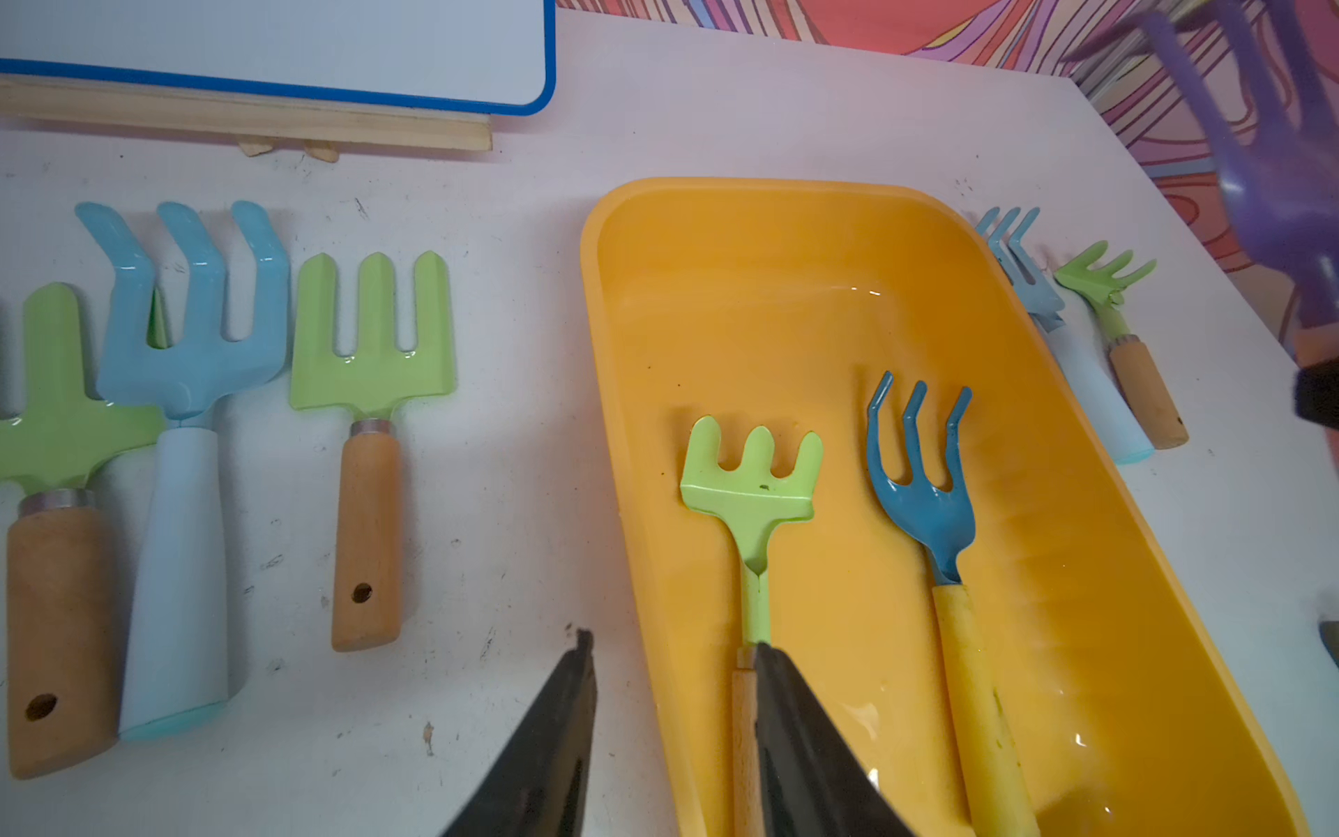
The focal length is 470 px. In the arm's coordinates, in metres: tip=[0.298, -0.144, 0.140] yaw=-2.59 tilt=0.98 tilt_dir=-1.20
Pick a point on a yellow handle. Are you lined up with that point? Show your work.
Yellow handle: pixel (980, 705)
Where the gripper would land if lowered vertically: (599, 675)
Gap right in the picture ~ 0.181 m
Gap up in the picture ~ -0.013 m
Picture right, in the arm's axes = (cos(yaw), sin(yaw)) = (cos(-2.59), sin(-2.59)) = (-0.852, -0.524)
Picture up, in the arm's axes = (-sin(yaw), cos(yaw)) = (0.524, -0.852)
Move = gap right * picture right + gap up * picture up = 0.181 * (-0.852, -0.524) + (-0.013) * (0.524, -0.852) = (-0.161, -0.084) m
Target = tip + move = (0.298, -0.144) + (-0.161, -0.084) = (0.137, -0.228) m
Distance to move = sqrt((-0.161)**2 + (-0.084)**2) = 0.182 m
Lined up (within 0.02 m)? 0.182 >= 0.02, so no
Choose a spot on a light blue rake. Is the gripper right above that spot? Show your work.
Light blue rake: pixel (180, 349)
Where the gripper would land if lowered vertically: (599, 675)
Gap right in the picture ~ -0.196 m
Gap up in the picture ~ 0.123 m
Picture right, in the arm's axes = (cos(yaw), sin(yaw)) = (cos(-2.59), sin(-2.59)) = (-0.852, -0.524)
Picture up, in the arm's axes = (-sin(yaw), cos(yaw)) = (0.524, -0.852)
Move = gap right * picture right + gap up * picture up = -0.196 * (-0.852, -0.524) + 0.123 * (0.524, -0.852) = (0.231, -0.002) m
Target = tip + move = (0.298, -0.144) + (0.231, -0.002) = (0.529, -0.146) m
Distance to move = sqrt(0.231**2 + (-0.002)**2) = 0.231 m
Lined up (within 0.02 m)? 0.231 >= 0.02, so no
